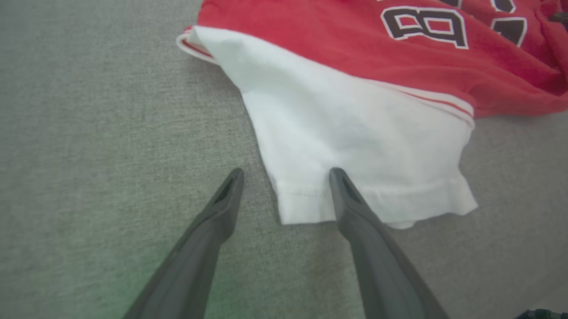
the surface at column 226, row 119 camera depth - 0.11 m
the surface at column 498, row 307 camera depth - 0.10 m
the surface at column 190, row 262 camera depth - 0.06 m
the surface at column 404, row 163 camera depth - 0.10 m
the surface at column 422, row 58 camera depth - 0.14 m
